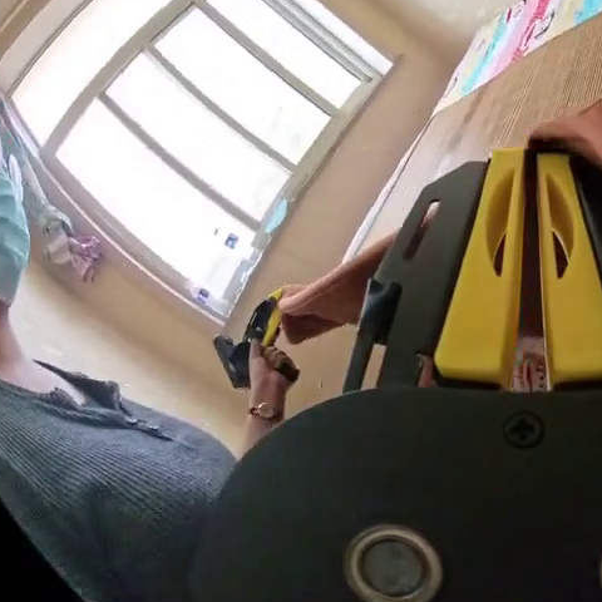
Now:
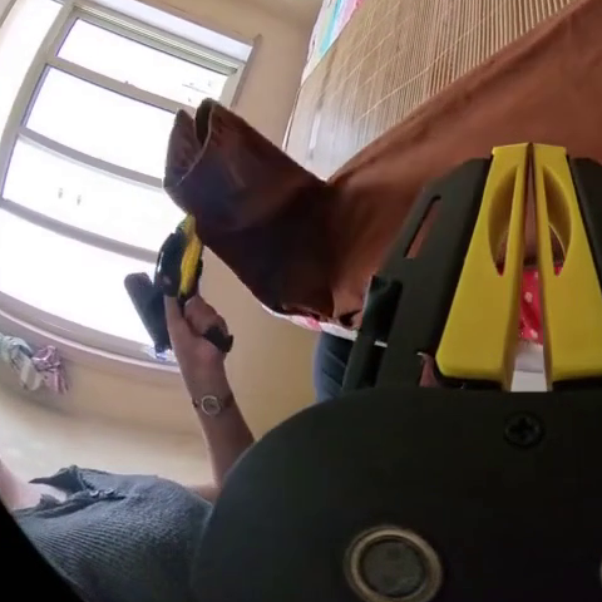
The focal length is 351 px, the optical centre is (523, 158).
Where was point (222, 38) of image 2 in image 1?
[367, 46]
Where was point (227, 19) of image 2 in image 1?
[377, 32]
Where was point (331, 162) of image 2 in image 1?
hidden
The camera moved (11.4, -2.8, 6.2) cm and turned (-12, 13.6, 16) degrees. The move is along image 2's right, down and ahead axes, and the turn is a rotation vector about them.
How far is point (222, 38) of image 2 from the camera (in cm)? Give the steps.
Same point in image 1: (367, 46)
Lens distortion: too large to triangulate
Depth ~ 151.3 cm
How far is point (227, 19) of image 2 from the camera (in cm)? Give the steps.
Same point in image 1: (377, 32)
Lens distortion: too large to triangulate
Depth ~ 153.3 cm
